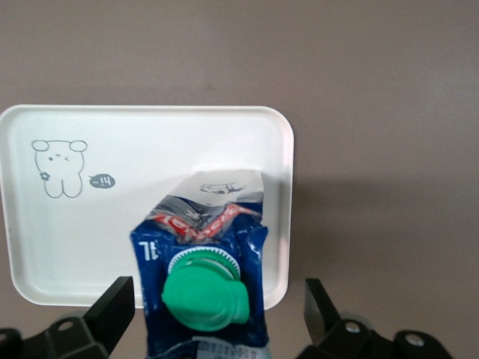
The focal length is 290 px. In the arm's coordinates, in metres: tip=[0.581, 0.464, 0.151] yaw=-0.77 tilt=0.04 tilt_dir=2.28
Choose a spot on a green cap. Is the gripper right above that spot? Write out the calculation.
Green cap: at (205, 295)
Spot straight below the gripper: (222, 286)
Error right in the image ≈ -0.001 m
Error up in the image ≈ 0.020 m, ignoring height (the point only appears below the landing spot because of the viewpoint)
Image right, in the arm's axes = (cos(yaw), sin(yaw)) = (cos(-0.77), sin(-0.77)) = (0.718, -0.696)
Image up, in the arm's axes = (-sin(yaw), cos(yaw)) = (0.696, 0.718)
Move = error right × image right + error up × image up = -0.001 × (0.718, -0.696) + 0.020 × (0.696, 0.718) = (0.013, 0.015) m
New position = tip + move = (0.581, 0.464) + (0.013, 0.015) = (0.594, 0.479) m
Length of the move = √(0.013² + 0.015²) = 0.01985 m
Lined up (within 0.02 m)? 0.01985 < 0.02, so yes
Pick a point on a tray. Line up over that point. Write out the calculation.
Tray: at (72, 213)
Spot straight below the gripper: (222, 286)
Error right in the image ≈ -0.180 m
Error up in the image ≈ 0.008 m
Image right, in the arm's axes = (cos(yaw), sin(yaw)) = (cos(-0.77), sin(-0.77)) = (0.718, -0.696)
Image up, in the arm's axes = (-sin(yaw), cos(yaw)) = (0.696, 0.718)
Move = error right × image right + error up × image up = -0.180 × (0.718, -0.696) + 0.008 × (0.696, 0.718) = (-0.124, 0.131) m
New position = tip + move = (0.581, 0.464) + (-0.124, 0.131) = (0.457, 0.595) m
Length of the move = √((-0.124)² + 0.131²) = 0.180 m
Already lined up (within 0.02 m)? 0.180 ≥ 0.02, so no
